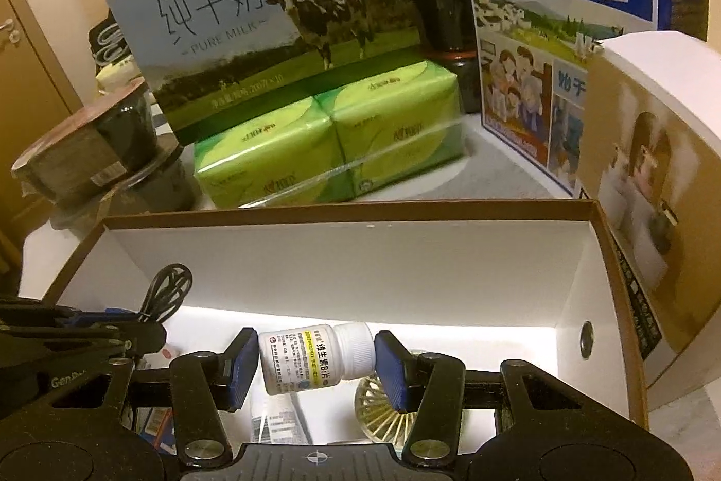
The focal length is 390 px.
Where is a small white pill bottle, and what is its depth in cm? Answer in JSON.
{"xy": [313, 359], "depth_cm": 12.4}
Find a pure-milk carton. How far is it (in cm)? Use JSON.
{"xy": [261, 19], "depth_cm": 30.5}
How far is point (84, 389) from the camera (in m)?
0.073
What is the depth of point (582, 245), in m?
0.166
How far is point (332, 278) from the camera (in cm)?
24.7
